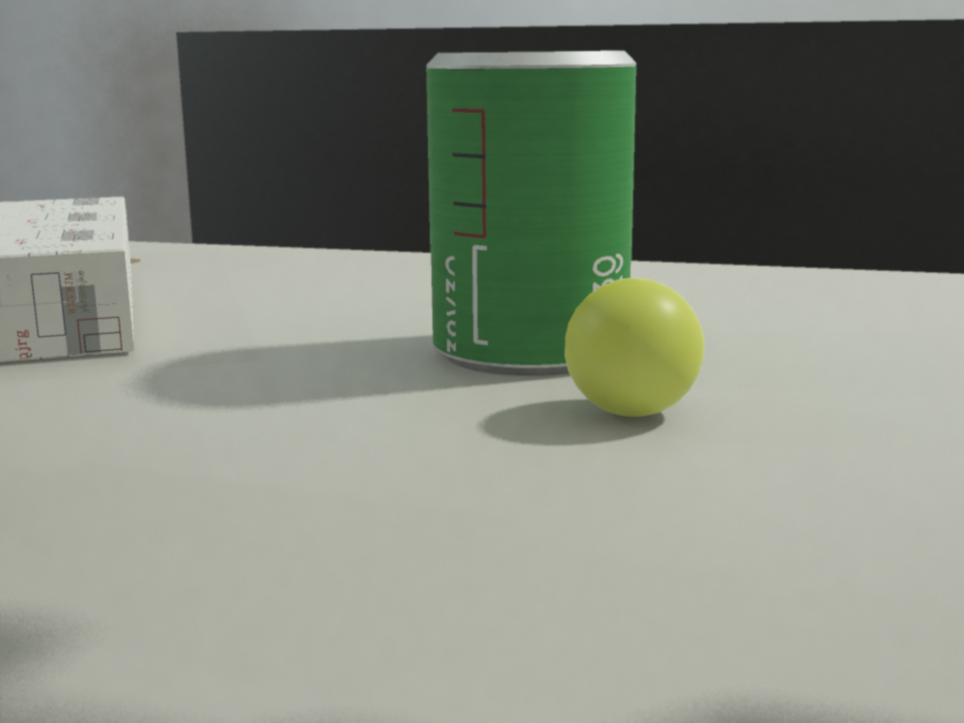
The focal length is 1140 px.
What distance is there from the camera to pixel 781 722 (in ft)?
0.63

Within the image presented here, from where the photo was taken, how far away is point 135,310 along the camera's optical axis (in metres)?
0.51

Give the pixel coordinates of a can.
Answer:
(525, 200)

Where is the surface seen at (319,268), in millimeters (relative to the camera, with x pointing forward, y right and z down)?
(605, -86, -49)

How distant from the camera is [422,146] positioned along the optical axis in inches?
38.20

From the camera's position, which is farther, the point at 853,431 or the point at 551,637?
the point at 853,431

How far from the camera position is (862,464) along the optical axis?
312mm

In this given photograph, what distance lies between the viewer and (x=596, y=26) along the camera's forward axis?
90.5 cm

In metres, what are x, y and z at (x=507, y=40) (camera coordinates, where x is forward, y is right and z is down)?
(0.927, 0.021, -0.262)

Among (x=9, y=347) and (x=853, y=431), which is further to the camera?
(x=9, y=347)

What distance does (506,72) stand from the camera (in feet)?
1.22

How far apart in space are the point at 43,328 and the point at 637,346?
8.92 inches

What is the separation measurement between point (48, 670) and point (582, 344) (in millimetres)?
180

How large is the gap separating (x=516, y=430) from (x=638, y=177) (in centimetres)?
62.0

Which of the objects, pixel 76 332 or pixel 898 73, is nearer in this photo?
pixel 76 332

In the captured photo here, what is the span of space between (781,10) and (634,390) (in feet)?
8.11

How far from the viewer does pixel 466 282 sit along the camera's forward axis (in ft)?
1.30

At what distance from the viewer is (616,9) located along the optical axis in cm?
271.7
